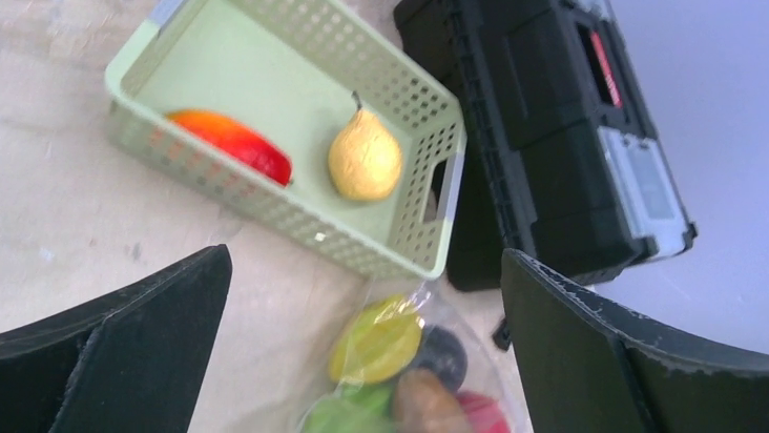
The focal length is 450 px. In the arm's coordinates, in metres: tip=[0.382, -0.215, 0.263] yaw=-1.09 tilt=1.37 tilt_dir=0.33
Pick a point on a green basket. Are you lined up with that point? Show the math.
Green basket: pixel (248, 48)
Spot straight below the gripper: (168, 343)
Gap right in the picture ≈ 0.012 m
Gap up in the picture ≈ 0.276 m
Picture right, in the arm's axes = (cos(yaw), sin(yaw)) = (cos(-1.09), sin(-1.09)) = (0.462, -0.887)
Picture up, in the arm's axes = (-sin(yaw), cos(yaw)) = (0.887, 0.462)
Move = gap right · picture right + gap up · picture up = 0.012 · (0.462, -0.887) + 0.276 · (0.887, 0.462) = (0.250, 0.117) m
New position = tip + move = (0.382, -0.215) + (0.250, 0.117) = (0.632, -0.098) m
Distance to move = √(0.250² + 0.117²) = 0.276 m
Lined up (within 0.02 m)? 0.276 ≥ 0.02, so no
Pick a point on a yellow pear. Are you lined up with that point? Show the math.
Yellow pear: pixel (366, 149)
Spot straight below the gripper: (168, 343)
Gap right in the picture ≈ 0.119 m
Gap up in the picture ≈ 0.174 m
Picture right, in the arm's axes = (cos(yaw), sin(yaw)) = (cos(-1.09), sin(-1.09)) = (0.462, -0.887)
Picture up, in the arm's axes = (-sin(yaw), cos(yaw)) = (0.887, 0.462)
Move = gap right · picture right + gap up · picture up = 0.119 · (0.462, -0.887) + 0.174 · (0.887, 0.462) = (0.209, -0.025) m
New position = tip + move = (0.382, -0.215) + (0.209, -0.025) = (0.591, -0.240) m
Distance to move = √(0.209² + (-0.025)²) = 0.210 m
Lined up (within 0.02 m)? 0.210 ≥ 0.02, so no
